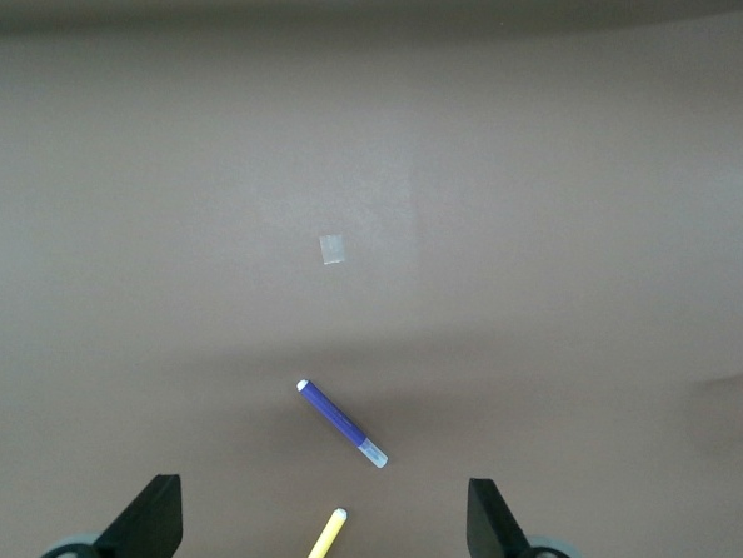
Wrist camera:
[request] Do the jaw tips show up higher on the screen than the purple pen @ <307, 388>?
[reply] No.
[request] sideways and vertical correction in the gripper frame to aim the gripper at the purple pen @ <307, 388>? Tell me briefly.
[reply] The gripper should go 0.045 m left and 0.062 m down.
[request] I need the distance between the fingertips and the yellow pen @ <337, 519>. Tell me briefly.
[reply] About 0.431 m straight-line.
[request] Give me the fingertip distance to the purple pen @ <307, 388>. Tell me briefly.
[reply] Looks like 0.378 m.
